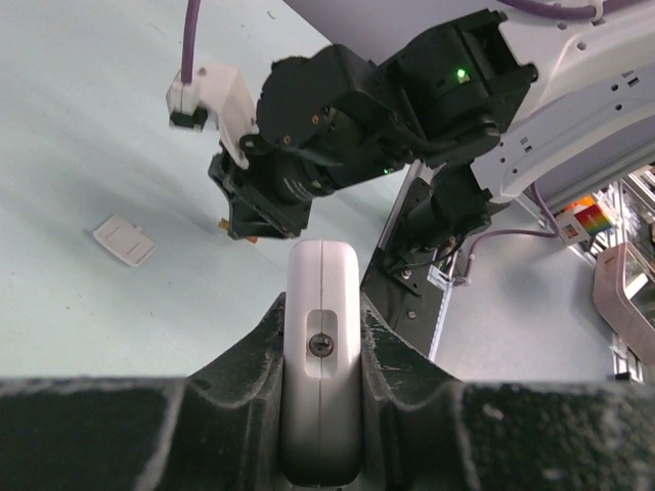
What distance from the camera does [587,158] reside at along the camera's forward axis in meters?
0.76

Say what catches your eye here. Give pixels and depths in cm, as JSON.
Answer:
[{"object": "remote control", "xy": [322, 364], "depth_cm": 8.9}]

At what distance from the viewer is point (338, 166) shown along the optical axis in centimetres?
32.5

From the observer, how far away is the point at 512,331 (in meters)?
0.66

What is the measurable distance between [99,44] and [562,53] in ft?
1.57

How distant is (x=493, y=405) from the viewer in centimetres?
3.3

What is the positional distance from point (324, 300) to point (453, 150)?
0.23 m

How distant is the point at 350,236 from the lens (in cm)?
57.3

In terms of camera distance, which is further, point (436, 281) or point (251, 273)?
point (436, 281)

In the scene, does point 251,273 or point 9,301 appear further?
point 251,273

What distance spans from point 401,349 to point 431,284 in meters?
0.53

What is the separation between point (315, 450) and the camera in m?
0.08

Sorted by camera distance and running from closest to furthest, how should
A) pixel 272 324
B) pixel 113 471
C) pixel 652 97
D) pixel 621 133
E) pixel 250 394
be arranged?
pixel 113 471 → pixel 250 394 → pixel 272 324 → pixel 652 97 → pixel 621 133

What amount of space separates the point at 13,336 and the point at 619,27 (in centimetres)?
48.8

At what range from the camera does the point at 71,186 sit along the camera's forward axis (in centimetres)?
41.4

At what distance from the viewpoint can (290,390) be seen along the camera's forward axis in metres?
0.09

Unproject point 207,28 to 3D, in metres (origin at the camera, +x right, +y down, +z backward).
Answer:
(-0.165, -0.298, -0.601)

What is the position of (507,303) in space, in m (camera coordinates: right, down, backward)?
(0.280, 0.090, -0.683)
